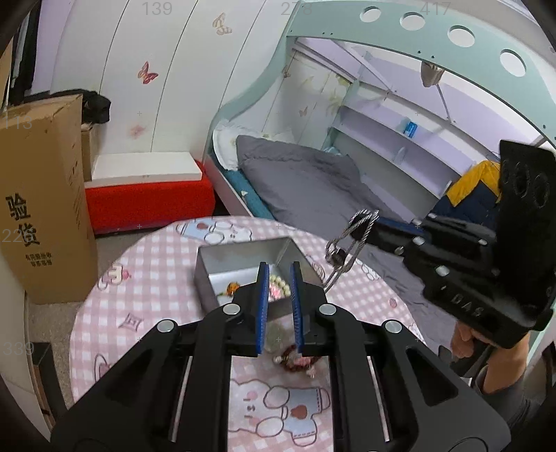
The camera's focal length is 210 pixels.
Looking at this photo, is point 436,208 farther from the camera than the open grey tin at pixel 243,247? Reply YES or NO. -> YES
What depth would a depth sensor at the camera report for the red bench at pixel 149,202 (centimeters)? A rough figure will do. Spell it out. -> Ninety-eight centimetres
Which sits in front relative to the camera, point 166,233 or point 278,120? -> Point 166,233
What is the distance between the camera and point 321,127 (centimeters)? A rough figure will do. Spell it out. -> One hundred eighty-four centimetres
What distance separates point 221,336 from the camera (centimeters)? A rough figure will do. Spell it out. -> Six centimetres
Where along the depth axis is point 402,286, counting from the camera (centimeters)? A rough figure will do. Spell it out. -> Seventy-nine centimetres
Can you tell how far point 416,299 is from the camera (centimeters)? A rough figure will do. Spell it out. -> Seventy-four centimetres
